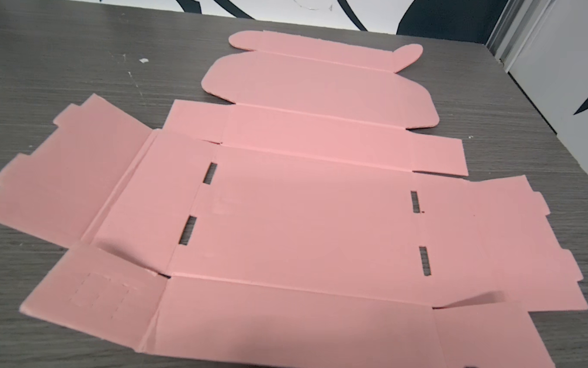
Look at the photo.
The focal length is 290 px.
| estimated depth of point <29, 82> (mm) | 265 |
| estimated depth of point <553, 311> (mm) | 149 |
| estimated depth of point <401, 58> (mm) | 320 |
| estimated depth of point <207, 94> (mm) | 268 |
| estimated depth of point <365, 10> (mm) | 406 |
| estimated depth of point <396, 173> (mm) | 213 |
